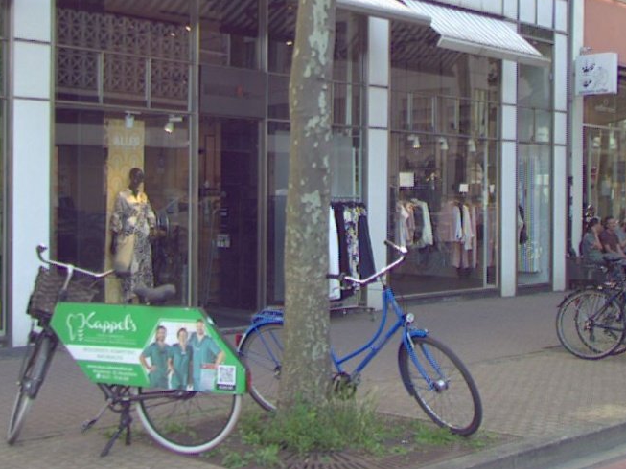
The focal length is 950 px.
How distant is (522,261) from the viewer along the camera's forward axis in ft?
57.5

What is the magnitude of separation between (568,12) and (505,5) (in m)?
2.07

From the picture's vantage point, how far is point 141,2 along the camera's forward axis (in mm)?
14582

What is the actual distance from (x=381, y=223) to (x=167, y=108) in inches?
163

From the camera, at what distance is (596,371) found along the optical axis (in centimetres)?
896

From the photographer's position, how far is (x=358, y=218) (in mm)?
12622

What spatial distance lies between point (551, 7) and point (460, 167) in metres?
3.41

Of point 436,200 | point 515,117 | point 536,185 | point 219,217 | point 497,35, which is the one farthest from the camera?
point 436,200

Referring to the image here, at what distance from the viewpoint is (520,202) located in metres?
16.5

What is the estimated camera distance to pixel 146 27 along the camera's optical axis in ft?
53.4

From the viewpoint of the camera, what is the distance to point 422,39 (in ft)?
60.7

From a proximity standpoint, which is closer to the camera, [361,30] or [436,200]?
[361,30]

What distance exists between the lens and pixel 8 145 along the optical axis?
9450 millimetres

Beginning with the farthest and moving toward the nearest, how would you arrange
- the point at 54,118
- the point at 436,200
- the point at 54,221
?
the point at 436,200 → the point at 54,221 → the point at 54,118

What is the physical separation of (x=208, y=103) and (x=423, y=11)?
3.20m

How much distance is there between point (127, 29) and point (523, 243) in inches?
317

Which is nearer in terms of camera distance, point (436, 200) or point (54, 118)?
point (54, 118)

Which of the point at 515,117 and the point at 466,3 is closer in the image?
the point at 466,3

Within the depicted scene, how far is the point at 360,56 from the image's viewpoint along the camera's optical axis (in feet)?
44.1

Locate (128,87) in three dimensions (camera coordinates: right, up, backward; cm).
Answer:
(-483, 372, -2446)

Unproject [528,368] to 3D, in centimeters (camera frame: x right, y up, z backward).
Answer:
(198, -119, -917)

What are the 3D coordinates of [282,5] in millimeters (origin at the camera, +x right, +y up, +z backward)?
(-512, 3515, -15082)

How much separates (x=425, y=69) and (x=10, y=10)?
11365 mm
